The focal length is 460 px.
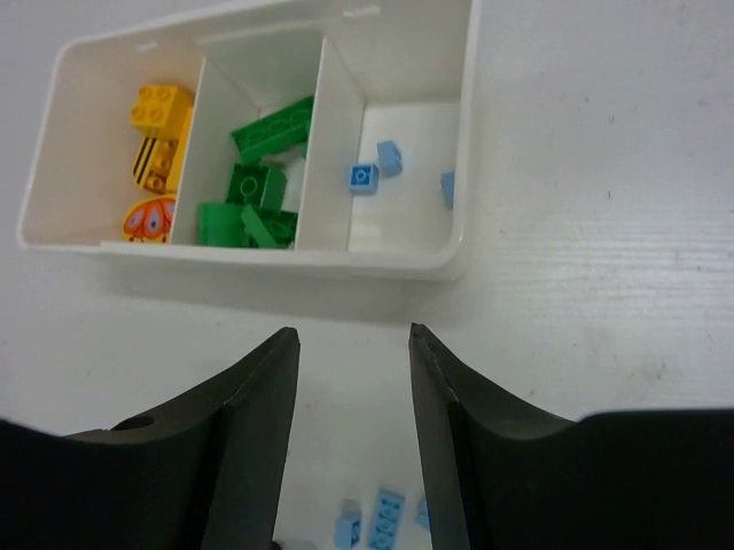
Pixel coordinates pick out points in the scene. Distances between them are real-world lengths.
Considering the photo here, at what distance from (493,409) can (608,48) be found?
0.882 ft

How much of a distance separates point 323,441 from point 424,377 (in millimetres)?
201

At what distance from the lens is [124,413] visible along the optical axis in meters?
0.344

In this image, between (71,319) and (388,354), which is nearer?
(388,354)

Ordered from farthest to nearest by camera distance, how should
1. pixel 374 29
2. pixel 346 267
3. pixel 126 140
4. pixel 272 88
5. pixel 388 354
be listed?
pixel 126 140 → pixel 272 88 → pixel 388 354 → pixel 374 29 → pixel 346 267

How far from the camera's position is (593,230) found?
0.249m

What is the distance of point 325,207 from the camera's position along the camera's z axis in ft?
0.852

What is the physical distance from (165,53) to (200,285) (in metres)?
0.158

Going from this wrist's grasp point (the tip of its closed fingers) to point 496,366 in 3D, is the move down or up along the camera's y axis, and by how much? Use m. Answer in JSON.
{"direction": "down", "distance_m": 0.030}

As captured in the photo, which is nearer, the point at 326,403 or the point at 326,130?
the point at 326,130

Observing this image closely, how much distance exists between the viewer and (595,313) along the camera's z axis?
241 mm

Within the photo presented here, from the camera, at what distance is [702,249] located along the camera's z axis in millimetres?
229

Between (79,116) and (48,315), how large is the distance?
0.186 m

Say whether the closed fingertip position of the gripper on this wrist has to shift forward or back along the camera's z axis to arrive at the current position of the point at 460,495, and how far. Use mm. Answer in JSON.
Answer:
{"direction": "back", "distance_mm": 85}

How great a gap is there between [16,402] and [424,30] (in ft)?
1.436

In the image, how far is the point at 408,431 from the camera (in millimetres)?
265

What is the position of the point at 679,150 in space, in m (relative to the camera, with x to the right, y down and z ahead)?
(0.167, -0.069, 0.240)

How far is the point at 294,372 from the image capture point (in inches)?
5.39

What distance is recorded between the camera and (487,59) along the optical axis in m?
0.288

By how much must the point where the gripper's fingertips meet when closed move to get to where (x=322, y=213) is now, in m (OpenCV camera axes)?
(-0.021, -0.056, 0.109)

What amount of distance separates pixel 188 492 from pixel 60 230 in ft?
1.010

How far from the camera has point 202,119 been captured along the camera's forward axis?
28.3cm

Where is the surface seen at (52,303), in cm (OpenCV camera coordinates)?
(-27.8, 2.2, 39.3)

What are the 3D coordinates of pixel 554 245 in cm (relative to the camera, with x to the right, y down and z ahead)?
(10.4, -1.8, 25.5)

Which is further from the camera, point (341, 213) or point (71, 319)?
point (71, 319)

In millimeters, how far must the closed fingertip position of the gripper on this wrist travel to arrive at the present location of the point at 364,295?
141

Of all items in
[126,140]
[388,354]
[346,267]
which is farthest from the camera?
[126,140]
